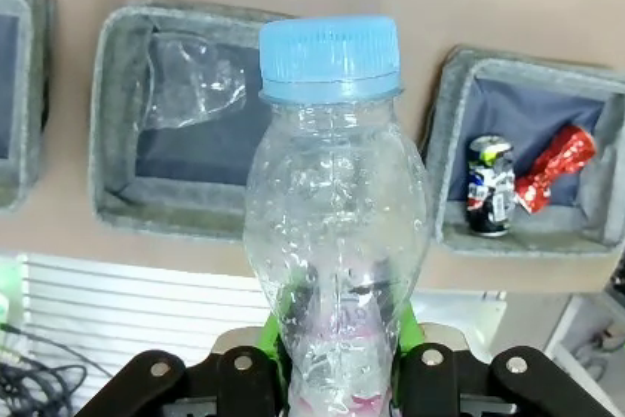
How long is it, the blue cap at pixel (331,60)?
Approx. 1.1 inches
How far is the blue cap at pixel (331,60) from where the picture was taken?
Approx. 4.0 inches
What's the blue cap at pixel (331,60)'s width?
Approx. 0.6 inches
